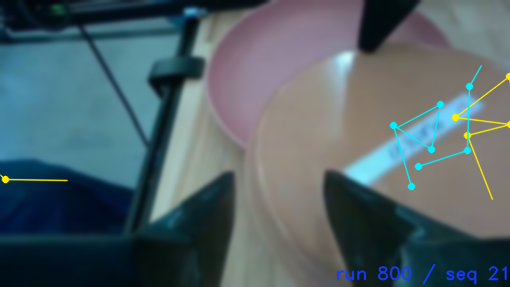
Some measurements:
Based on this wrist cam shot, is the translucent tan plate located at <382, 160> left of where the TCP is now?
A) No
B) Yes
A
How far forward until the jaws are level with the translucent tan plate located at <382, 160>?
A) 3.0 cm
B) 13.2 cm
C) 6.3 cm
A
